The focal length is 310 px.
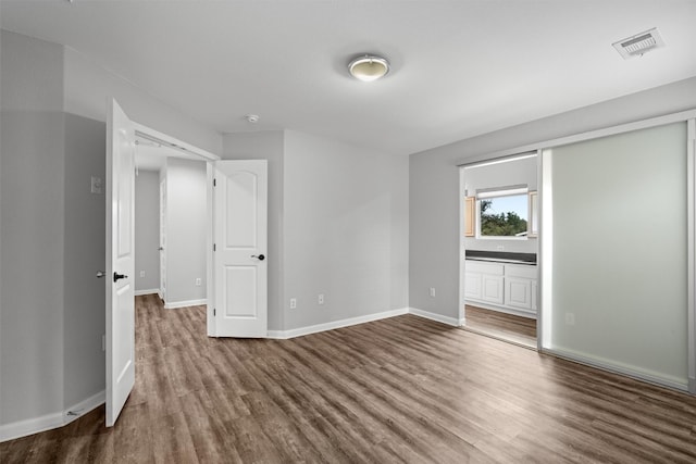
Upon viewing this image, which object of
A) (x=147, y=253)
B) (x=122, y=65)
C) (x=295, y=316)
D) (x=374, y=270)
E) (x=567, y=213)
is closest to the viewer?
(x=122, y=65)

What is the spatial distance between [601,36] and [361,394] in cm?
305

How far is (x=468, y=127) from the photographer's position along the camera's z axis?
150 inches

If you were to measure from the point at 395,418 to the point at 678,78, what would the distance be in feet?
11.7

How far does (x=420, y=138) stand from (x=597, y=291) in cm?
265

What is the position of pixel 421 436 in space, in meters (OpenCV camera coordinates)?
(0.47, 1.31, 2.00)

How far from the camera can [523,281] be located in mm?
4773

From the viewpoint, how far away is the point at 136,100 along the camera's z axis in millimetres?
2746

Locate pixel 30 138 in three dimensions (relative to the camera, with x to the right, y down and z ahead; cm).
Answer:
(-210, -62, 206)

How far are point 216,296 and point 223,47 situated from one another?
2798 mm

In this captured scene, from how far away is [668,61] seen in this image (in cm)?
233

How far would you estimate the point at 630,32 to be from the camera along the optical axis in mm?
1984

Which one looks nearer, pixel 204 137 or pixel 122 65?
pixel 122 65

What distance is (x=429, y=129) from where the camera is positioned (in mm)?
3873

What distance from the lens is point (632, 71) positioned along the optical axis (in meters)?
2.46

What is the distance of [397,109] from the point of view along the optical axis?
10.6 feet

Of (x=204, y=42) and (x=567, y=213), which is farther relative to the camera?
(x=567, y=213)

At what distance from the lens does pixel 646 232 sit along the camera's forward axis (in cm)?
282

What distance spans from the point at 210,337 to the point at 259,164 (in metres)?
2.23

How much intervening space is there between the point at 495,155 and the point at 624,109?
4.09ft

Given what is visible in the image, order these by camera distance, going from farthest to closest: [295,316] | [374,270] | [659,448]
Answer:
[374,270], [295,316], [659,448]

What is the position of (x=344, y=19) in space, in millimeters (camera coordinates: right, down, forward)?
(-23, -1272, 1862)

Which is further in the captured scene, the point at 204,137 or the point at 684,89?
the point at 204,137
